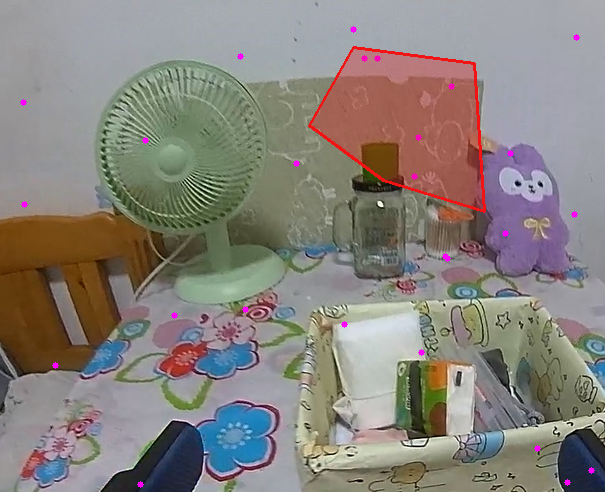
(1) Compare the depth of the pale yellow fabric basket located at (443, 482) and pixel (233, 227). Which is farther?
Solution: pixel (233, 227)
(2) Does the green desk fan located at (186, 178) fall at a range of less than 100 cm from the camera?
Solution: yes
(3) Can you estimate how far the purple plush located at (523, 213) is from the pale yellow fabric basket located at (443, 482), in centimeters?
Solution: 46.5 cm
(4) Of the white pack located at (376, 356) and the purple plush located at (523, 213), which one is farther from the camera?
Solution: the purple plush
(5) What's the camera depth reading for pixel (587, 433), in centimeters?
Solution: 8.2 cm
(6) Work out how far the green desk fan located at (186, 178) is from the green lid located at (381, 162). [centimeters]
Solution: 24.8 cm
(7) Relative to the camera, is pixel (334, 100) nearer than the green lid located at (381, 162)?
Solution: no
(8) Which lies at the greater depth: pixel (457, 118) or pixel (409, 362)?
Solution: pixel (457, 118)
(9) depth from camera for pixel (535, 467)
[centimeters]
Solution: 20.3 cm
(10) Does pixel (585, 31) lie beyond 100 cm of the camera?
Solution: no
